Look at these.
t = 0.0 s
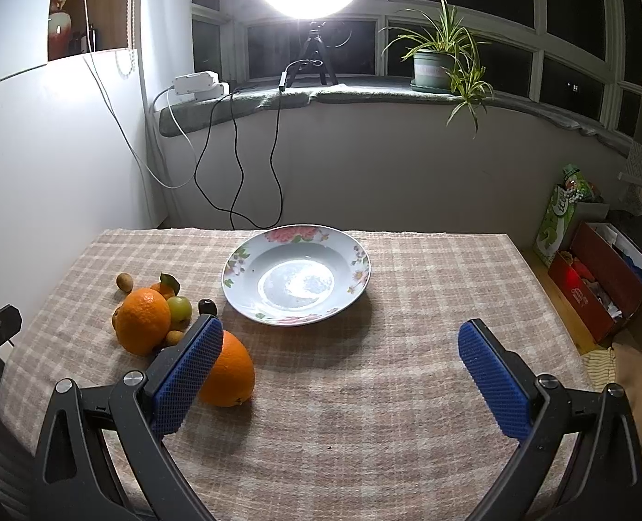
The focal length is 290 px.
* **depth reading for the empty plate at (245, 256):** 36.5 cm
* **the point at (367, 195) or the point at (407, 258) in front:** the point at (407, 258)
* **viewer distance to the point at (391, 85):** 69.3 cm
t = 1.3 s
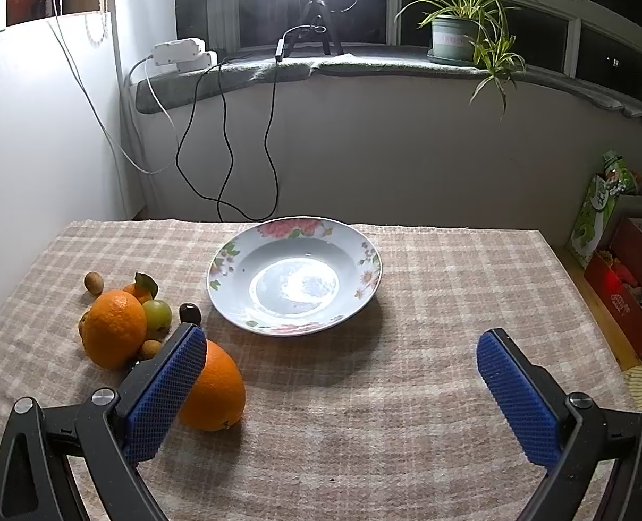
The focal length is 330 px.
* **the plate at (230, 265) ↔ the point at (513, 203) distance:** 68.2 cm
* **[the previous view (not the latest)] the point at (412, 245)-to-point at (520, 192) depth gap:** 24.3 cm
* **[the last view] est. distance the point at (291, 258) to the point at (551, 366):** 30.3 cm
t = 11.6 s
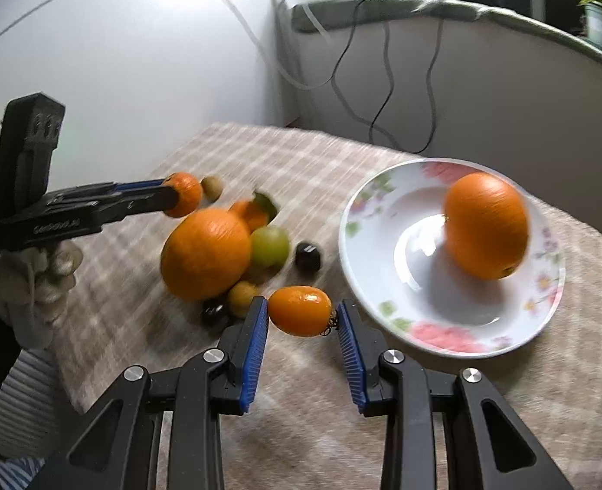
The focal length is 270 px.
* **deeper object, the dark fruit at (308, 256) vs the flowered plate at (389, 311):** the dark fruit
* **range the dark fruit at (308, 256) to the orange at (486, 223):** 12.5 cm
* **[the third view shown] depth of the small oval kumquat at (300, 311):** 11.3 cm
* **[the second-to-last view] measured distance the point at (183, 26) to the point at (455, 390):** 130.0 cm
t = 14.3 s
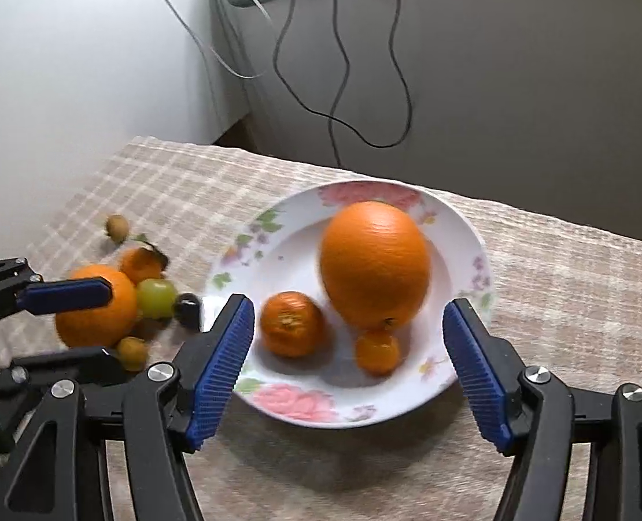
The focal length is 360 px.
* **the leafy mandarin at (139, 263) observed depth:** 26.5 cm
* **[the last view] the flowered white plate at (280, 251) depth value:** 25.7 cm
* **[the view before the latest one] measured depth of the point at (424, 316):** 14.8 cm
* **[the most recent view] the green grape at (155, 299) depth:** 24.8 cm
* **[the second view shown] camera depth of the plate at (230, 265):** 34.7 cm
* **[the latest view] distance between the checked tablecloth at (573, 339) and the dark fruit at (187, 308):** 25.7 cm
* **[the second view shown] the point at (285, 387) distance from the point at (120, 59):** 76.9 cm
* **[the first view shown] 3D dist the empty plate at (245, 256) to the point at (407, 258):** 22.2 cm
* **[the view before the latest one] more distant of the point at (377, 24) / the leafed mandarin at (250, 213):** the point at (377, 24)
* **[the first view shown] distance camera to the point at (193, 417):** 21.7 cm
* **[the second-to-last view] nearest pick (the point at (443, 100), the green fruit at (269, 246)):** the green fruit at (269, 246)
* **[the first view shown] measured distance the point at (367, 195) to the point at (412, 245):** 33.1 cm
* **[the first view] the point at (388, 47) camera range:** 102.4 cm
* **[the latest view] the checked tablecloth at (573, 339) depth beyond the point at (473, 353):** 9.0 cm
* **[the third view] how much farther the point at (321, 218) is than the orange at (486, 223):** 11.2 cm
